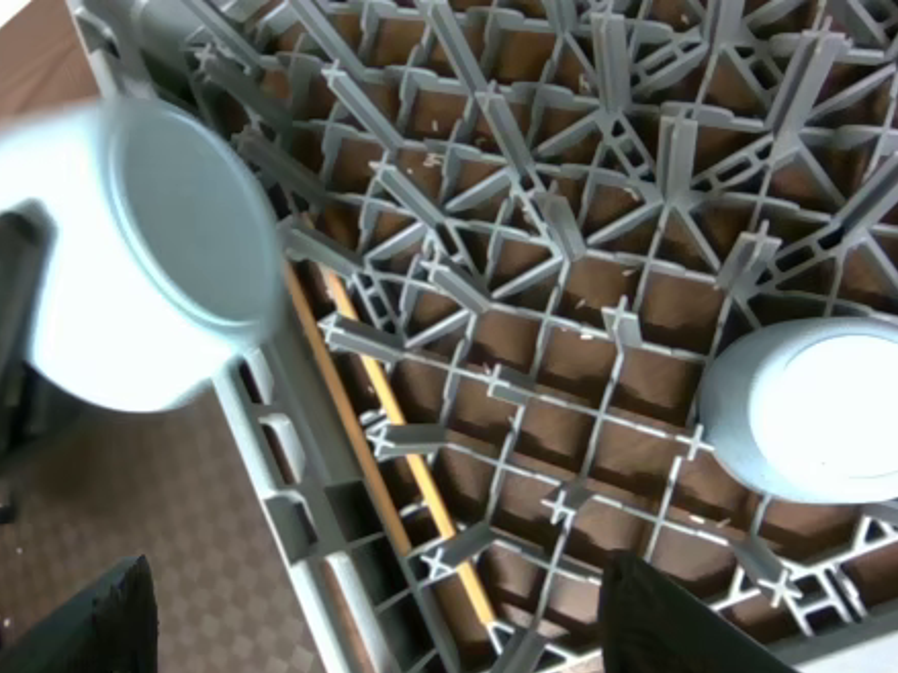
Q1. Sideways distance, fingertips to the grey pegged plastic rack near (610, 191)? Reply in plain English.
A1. 4.3 inches to the right to line up with the grey pegged plastic rack.

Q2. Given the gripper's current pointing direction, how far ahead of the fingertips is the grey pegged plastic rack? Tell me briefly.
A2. 10.3 inches in the pointing direction.

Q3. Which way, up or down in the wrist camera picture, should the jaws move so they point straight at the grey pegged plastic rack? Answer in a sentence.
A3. It has to go up to point at the grey pegged plastic rack.

